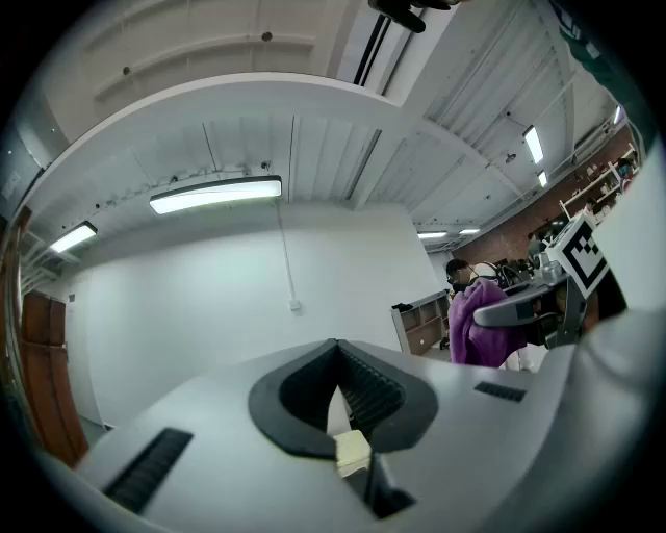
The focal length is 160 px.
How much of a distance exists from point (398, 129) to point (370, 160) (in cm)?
47.3

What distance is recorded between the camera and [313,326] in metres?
1.360

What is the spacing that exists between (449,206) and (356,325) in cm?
319.9

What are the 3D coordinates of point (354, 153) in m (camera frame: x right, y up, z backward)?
(0.205, 1.123, -1.378)

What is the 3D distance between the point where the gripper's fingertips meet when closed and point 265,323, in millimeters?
1383

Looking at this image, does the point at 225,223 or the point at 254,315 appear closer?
the point at 254,315

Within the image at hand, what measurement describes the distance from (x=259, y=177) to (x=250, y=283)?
92.0cm

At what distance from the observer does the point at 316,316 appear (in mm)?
1397

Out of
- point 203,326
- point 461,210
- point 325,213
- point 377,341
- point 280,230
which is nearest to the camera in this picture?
point 203,326

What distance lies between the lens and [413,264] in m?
1.924

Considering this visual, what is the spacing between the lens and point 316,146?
1.225 meters

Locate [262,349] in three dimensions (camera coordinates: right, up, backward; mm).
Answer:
(-609, -723, -1184)

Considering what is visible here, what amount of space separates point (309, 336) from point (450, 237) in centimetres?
536.4

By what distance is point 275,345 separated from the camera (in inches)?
48.16

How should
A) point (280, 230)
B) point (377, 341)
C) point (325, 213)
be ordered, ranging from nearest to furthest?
point (377, 341), point (280, 230), point (325, 213)

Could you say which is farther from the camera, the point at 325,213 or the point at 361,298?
the point at 325,213

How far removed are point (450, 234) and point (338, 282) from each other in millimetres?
4569

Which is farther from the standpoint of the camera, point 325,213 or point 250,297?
point 325,213

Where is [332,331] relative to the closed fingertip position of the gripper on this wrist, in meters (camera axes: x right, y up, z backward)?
(-0.021, -0.562, -1.274)

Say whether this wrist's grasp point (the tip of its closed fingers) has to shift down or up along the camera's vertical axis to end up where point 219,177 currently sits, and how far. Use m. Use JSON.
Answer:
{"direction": "up", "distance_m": 0.885}

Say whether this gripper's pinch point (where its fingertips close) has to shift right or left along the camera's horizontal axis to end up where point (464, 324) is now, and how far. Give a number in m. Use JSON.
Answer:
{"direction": "right", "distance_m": 0.166}

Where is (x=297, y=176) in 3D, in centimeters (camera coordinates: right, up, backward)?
(-38.4, 92.6, -148.8)

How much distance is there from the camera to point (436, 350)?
139.8 centimetres

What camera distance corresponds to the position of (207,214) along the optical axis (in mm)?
1450

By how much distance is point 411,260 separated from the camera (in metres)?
1.935

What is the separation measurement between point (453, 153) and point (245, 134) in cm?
236.3

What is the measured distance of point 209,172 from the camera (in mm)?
1090
